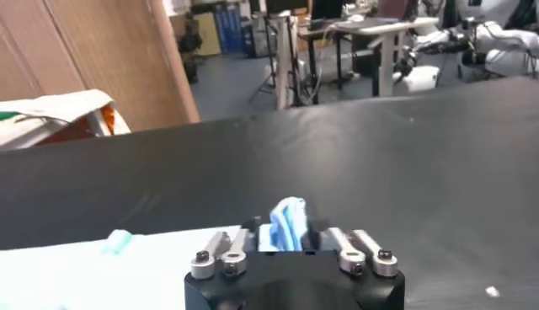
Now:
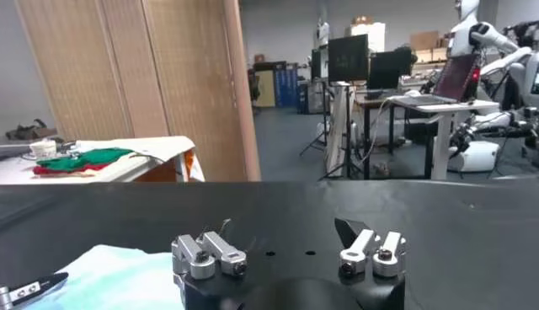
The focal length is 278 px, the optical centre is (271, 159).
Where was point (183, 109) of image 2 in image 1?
[98, 59]
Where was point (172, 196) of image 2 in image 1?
[54, 160]
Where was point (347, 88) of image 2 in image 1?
[287, 18]
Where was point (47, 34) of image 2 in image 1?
out of view
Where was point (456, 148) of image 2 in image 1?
[400, 73]
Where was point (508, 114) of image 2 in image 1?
[447, 32]
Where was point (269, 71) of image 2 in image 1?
[208, 13]
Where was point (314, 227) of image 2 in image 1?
[225, 171]
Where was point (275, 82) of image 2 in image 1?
[217, 25]
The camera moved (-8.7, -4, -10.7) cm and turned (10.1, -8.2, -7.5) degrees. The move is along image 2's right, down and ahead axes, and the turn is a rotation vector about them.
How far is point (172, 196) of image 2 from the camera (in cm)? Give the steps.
Same point in image 1: (54, 160)
Lens distortion: small
With the camera's turn undone = (54, 160) rotated by (-10.1, 8.2, 7.5) degrees = (109, 183)
Parallax in x = 109 − 172 = -63 px
Pixels from centre = 109 − 271 = -162 px
Depth = (focal length × move right − pixels from centre × move ahead) ÷ parallax = (278 × (-8.7) − (-162) × (-10.7)) ÷ (-63) = (-2418.6 − 1733.4) ÷ (-63) = -4152 ÷ (-63) = 65.9 cm
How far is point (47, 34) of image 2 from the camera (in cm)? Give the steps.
Same point in image 1: out of view, so can't triangulate
Depth ≈ 191.2 cm
